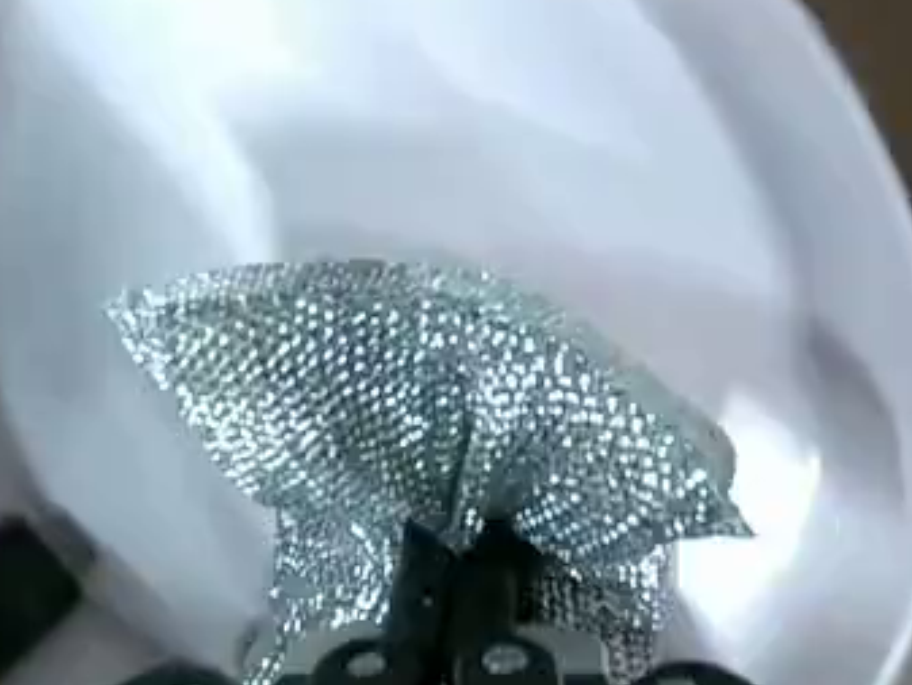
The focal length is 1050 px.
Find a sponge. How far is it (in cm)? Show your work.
Pixel: (428, 402)
Edges: (222, 474), (734, 467)
Span in the image = sqrt((734 - 222)**2 + (474 - 467)**2) = 512 px
Physical span ~ 7.6 cm
Distance = focal length * physical span / span in the image = 1050 * 7.6 / 512 = 15.6 cm
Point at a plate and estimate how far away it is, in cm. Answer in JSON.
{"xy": [361, 93], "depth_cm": 15.2}
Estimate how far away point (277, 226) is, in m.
0.16
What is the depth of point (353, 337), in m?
0.14
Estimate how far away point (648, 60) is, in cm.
13.6
